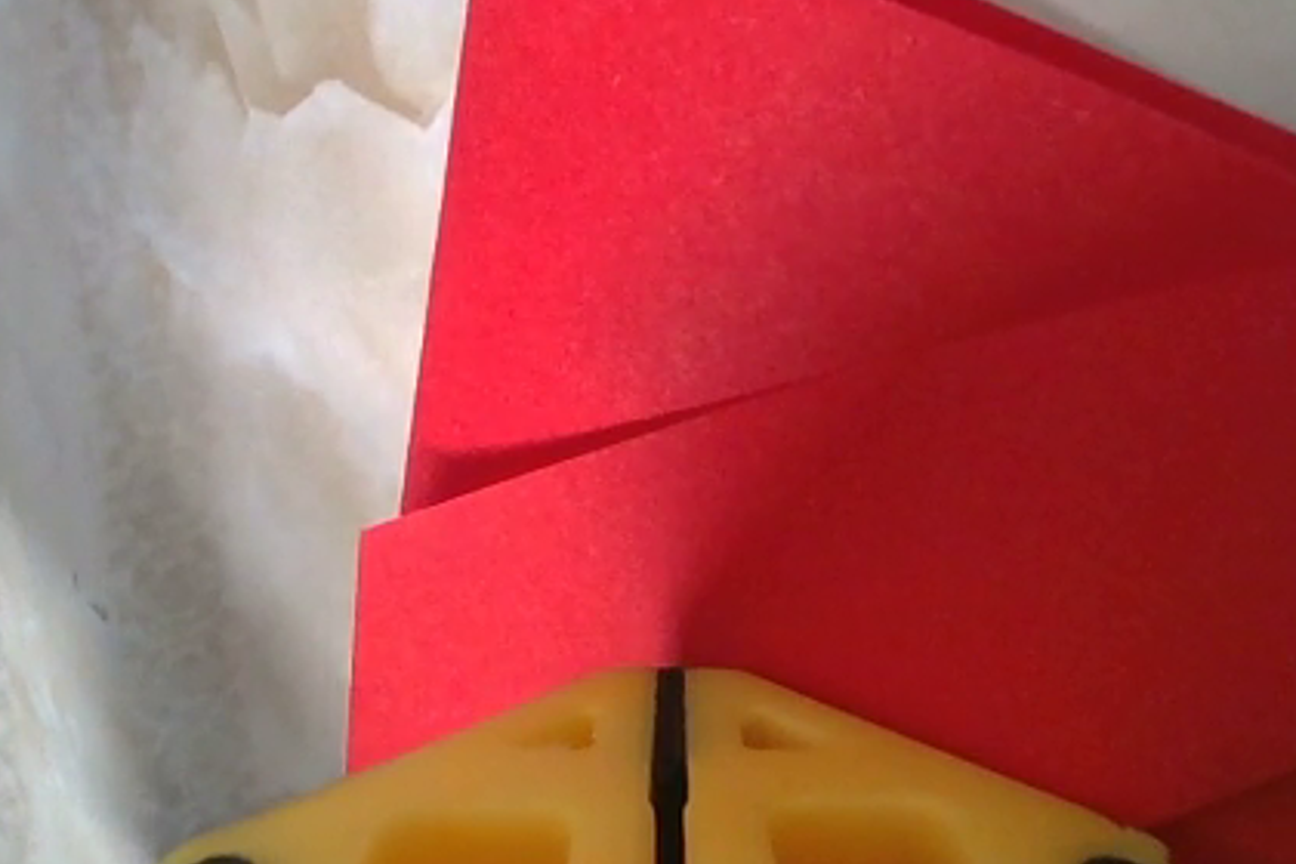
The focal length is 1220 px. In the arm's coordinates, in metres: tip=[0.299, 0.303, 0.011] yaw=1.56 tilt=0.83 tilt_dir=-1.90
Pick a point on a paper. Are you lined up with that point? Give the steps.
Paper: pixel (918, 387)
Where the gripper would land if lowered vertically: (707, 714)
Offset right in the picture ≈ 0.021 m
Offset up in the picture ≈ 0.033 m
Picture right, in the arm's axes = (cos(yaw), sin(yaw)) = (cos(1.56), sin(1.56)) = (0.011, 1.000)
Picture up, in the arm's axes = (-sin(yaw), cos(yaw)) = (-1.000, 0.011)
Move = offset right · picture right + offset up · picture up = 0.021 · (0.011, 1.000) + 0.033 · (-1.000, 0.011) = (-0.033, 0.021) m
Target = tip + move = (0.299, 0.303) + (-0.033, 0.021) = (0.266, 0.324) m
Distance to move = √((-0.033)² + 0.021²) = 0.039 m
Lined up (within 0.02 m)? 0.039 ≥ 0.02, so no
